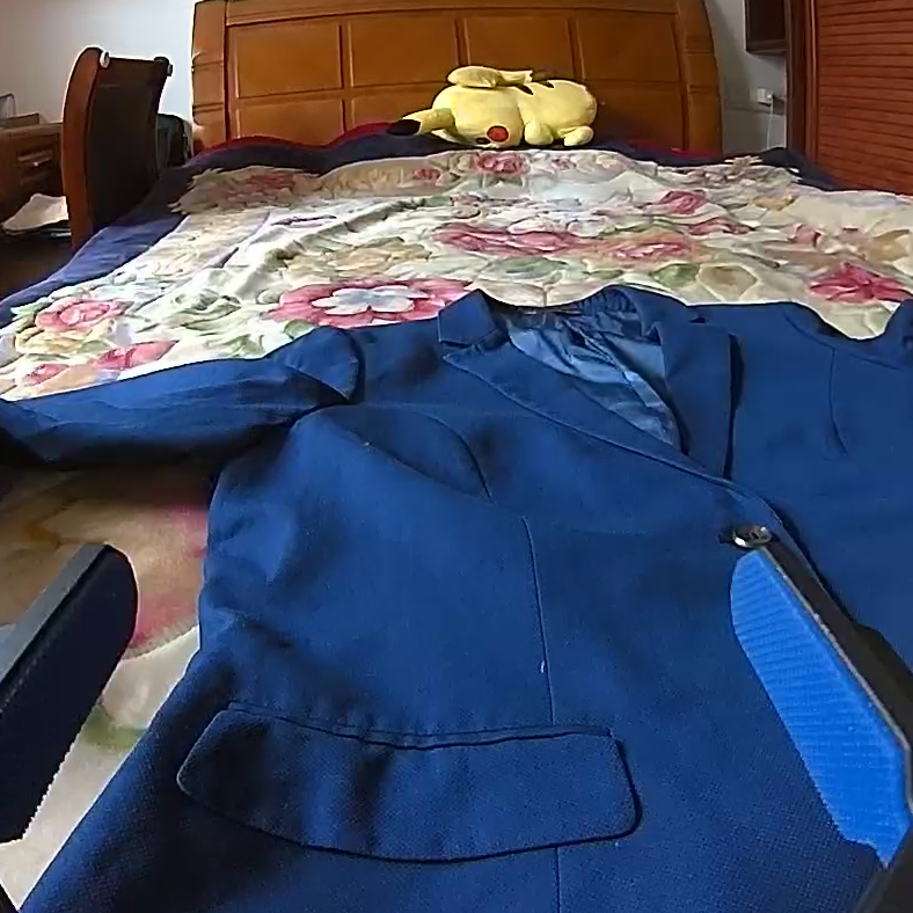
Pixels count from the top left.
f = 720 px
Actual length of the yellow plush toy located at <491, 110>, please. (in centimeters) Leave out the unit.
37.5
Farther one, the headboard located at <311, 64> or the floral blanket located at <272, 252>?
headboard
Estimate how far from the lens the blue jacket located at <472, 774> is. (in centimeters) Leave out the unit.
18.2
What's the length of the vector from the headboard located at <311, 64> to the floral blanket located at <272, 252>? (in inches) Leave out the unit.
41.7
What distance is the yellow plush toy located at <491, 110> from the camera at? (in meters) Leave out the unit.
1.571
